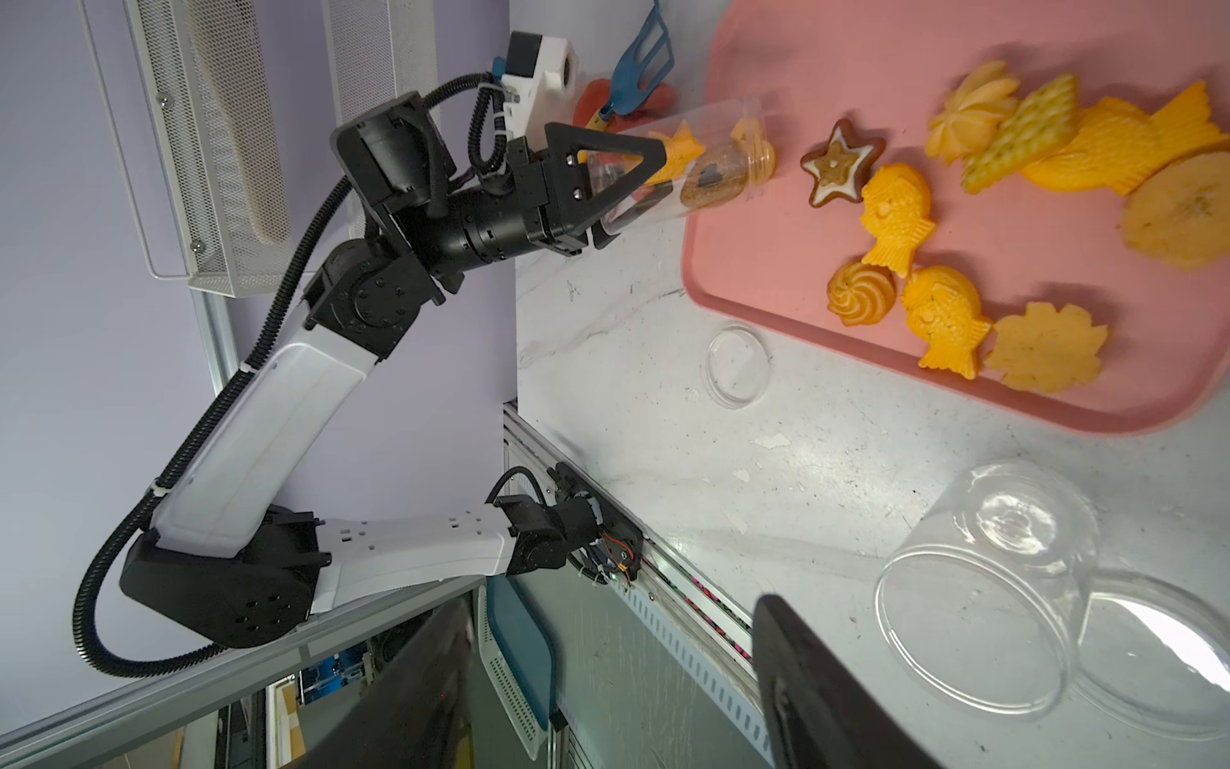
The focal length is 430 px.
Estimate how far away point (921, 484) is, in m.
0.283
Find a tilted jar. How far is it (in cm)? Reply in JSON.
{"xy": [706, 166], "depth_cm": 29.6}
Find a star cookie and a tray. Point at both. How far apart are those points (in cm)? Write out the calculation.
Star cookie: at (840, 168), depth ≈ 27.6 cm
Tray: at (866, 59), depth ≈ 27.0 cm
Difference across the image ≈ 6.2 cm
Depth difference = 27.6 − 27.0 = 0.6 cm
Distance = √(difference across the image² + depth difference²) = √(6.2² + 0.6²) = 6.2 cm
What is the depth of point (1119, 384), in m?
0.207
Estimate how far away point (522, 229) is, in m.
0.318
